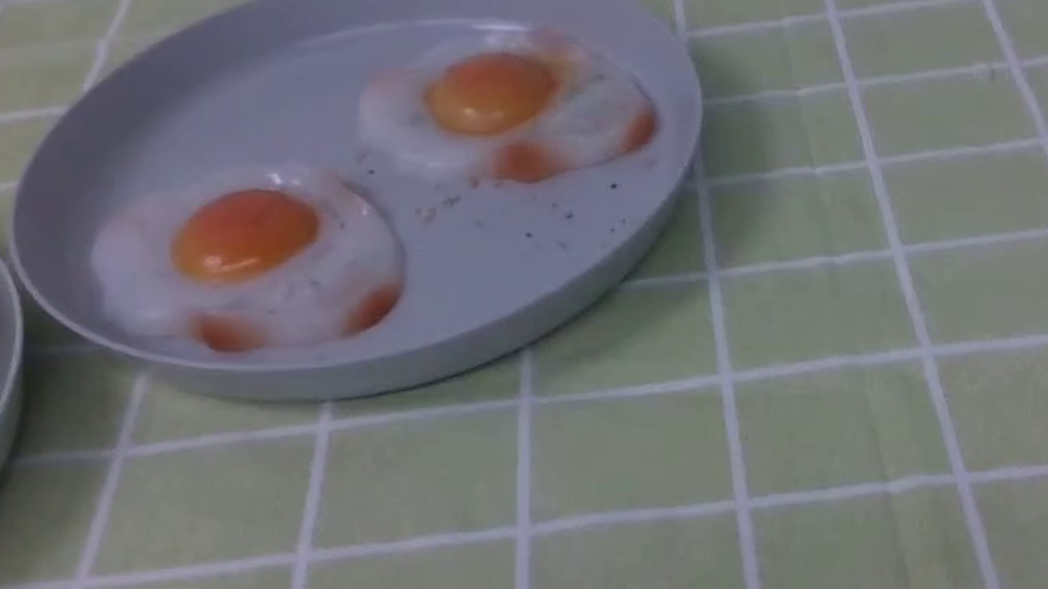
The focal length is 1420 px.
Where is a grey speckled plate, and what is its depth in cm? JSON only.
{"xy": [239, 91], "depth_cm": 44.4}
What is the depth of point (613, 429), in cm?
32.9
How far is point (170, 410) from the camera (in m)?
0.348
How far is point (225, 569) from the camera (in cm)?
30.9
